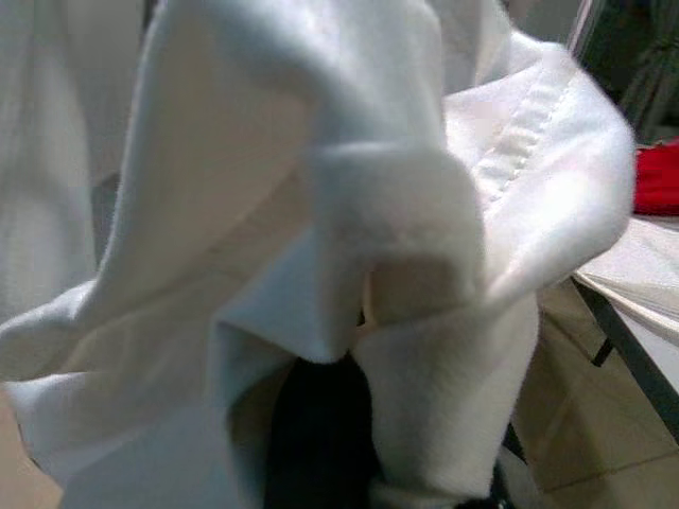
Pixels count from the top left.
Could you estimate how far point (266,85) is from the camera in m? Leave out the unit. 0.057
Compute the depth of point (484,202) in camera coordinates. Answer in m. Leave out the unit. 0.069
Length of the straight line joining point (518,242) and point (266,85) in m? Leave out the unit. 0.041
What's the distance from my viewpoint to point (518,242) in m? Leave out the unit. 0.061
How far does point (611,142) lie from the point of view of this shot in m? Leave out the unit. 0.073
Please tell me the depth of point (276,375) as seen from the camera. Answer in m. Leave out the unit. 0.064
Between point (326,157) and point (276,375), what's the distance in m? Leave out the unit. 0.033
